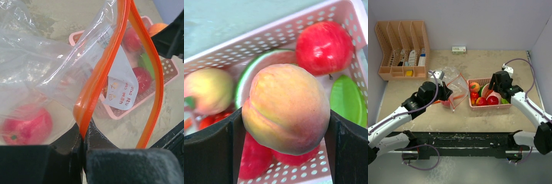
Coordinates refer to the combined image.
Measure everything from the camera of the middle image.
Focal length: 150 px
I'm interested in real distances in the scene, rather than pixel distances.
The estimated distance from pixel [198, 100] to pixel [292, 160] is 15.6cm.
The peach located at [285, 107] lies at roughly 9.7cm from the camera.
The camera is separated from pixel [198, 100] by 21.5cm.
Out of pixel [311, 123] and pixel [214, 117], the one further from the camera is pixel [214, 117].
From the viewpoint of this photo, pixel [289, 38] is 21.8cm away.
